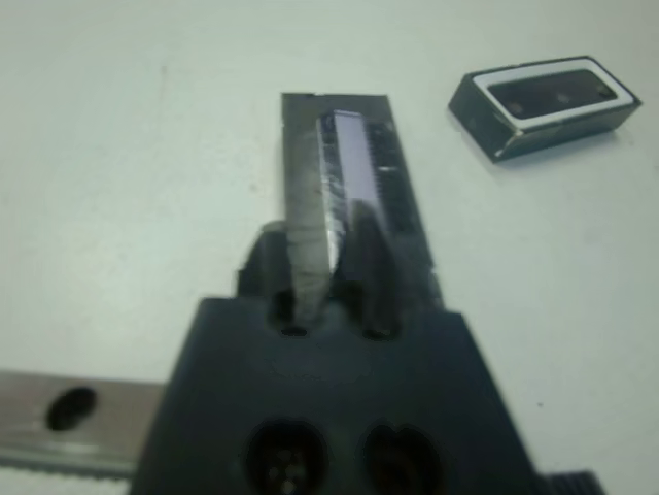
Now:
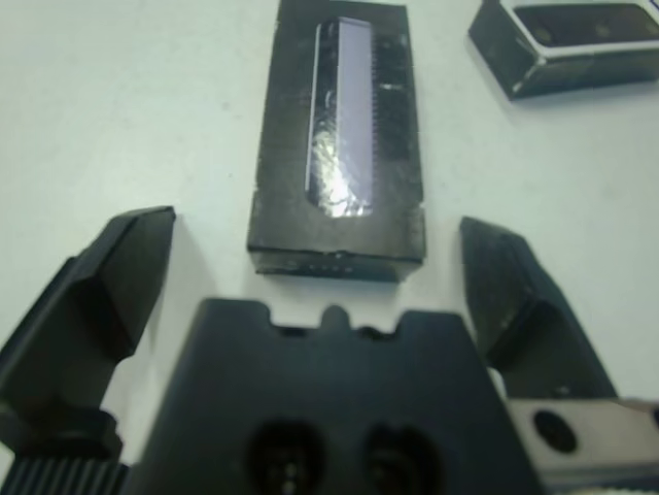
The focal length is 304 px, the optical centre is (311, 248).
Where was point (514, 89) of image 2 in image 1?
[496, 154]
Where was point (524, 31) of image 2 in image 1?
[500, 107]
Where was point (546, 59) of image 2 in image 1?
[522, 130]
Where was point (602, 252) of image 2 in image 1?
[596, 292]
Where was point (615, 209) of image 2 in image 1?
[599, 252]
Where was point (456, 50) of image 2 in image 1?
[440, 122]
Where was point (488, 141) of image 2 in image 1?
[481, 202]
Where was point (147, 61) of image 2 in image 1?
[168, 151]
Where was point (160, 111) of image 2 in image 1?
[186, 198]
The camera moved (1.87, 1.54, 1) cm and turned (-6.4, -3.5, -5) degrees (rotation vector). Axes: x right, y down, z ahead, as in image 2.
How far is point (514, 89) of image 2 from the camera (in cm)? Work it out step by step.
In image 1: (496, 154)
Lens distortion: small
Corrected for the turn = (496, 154) rotated by (6.4, 3.5, 5) degrees = (541, 129)
Shift in y = 129 - 89 = 40 px
Pixels from centre = 129 - 248 = -119 px
Depth = (focal length * move down - pixels from centre * move ahead) / shift = (304 * 1.54 - (-119) * 1) / 40 = (468.16 - (-119)) / 40 = 587.16 / 40 = 14.7 cm
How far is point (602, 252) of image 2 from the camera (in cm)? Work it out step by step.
In image 1: (596, 292)
Lens distortion: small
Corrected for the turn = (596, 292) rotated by (6.4, 3.5, 5) degrees = (625, 286)
Shift in y = 286 - 252 = 34 px
Pixels from centre = 286 - 248 = 38 px
Depth = (focal length * move down - pixels from centre * move ahead) / shift = (304 * 1.54 - 38 * 1) / 34 = (468.16 - 38) / 34 = 430.16 / 34 = 12.7 cm
